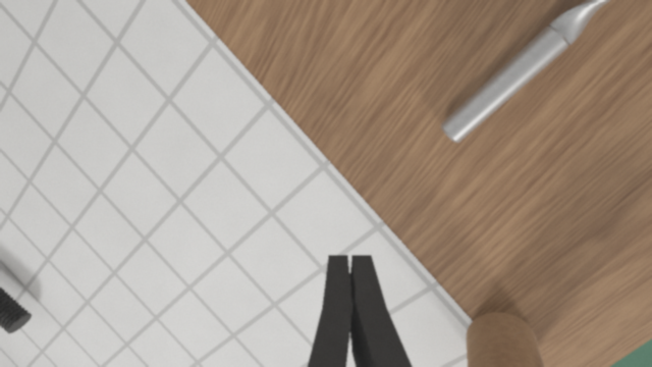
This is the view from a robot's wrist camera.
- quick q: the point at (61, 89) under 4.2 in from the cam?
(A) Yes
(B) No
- (B)
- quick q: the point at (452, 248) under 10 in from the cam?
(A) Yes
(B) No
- (A)
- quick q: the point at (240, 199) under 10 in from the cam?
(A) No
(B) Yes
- (B)
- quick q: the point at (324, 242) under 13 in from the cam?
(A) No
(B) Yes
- (B)
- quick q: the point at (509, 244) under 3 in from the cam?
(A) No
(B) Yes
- (A)
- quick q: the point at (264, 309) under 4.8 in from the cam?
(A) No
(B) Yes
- (A)
